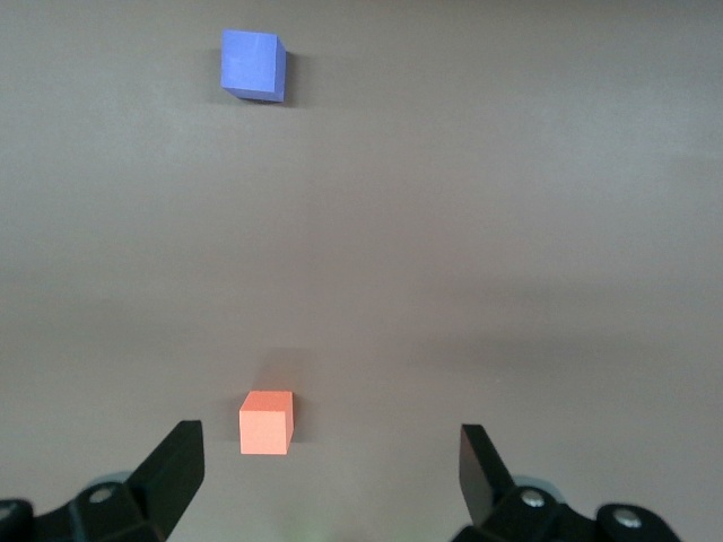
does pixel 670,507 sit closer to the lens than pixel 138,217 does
No
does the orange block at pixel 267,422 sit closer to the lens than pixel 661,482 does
Yes
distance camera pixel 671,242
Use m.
0.580 m
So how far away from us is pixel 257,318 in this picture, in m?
0.597 m
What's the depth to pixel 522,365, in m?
0.613 m
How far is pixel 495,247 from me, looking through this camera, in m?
0.580 m
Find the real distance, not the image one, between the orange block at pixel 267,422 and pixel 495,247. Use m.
0.377 m
